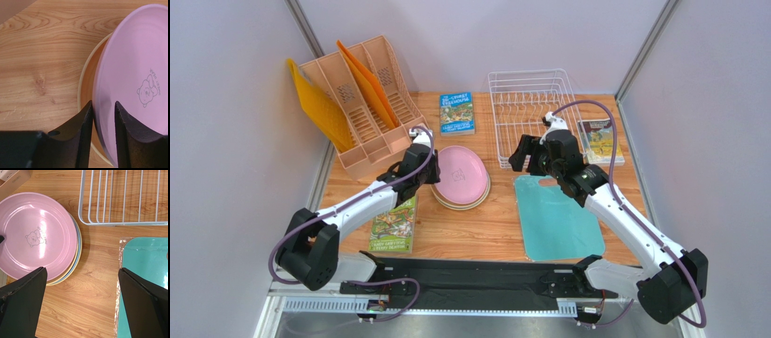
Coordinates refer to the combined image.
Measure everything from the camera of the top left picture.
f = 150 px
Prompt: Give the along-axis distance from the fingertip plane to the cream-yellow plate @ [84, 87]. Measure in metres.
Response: 0.052 metres

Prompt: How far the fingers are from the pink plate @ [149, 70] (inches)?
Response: 2.9 inches

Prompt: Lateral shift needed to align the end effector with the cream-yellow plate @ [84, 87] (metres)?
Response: Left by 0.027 metres

